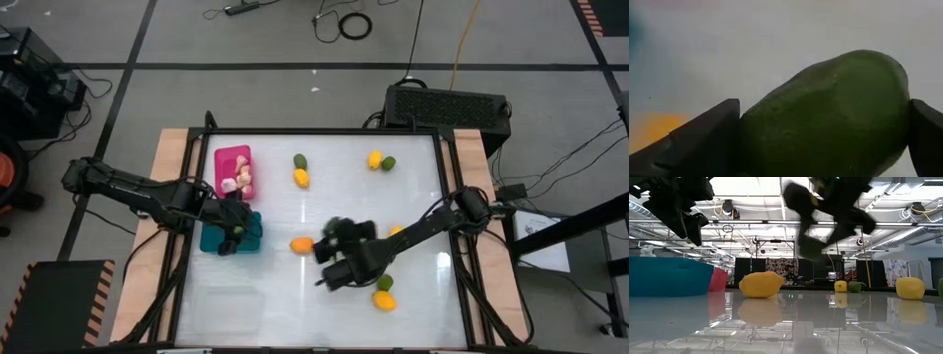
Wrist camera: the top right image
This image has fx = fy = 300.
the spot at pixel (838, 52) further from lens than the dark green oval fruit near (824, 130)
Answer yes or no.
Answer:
yes
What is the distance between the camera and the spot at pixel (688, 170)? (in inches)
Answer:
2.6
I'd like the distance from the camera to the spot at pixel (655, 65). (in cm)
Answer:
27.3
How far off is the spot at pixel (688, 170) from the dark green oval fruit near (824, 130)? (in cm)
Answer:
3.8
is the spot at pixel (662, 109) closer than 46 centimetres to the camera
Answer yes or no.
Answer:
yes
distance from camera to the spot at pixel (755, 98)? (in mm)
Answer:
244
